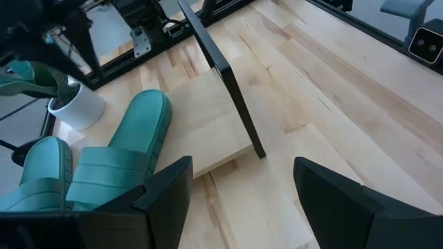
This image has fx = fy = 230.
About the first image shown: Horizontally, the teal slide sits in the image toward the left.
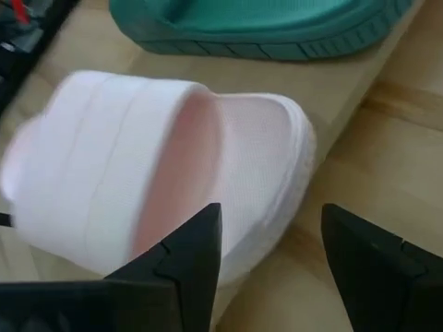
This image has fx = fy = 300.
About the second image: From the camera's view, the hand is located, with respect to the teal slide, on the left.
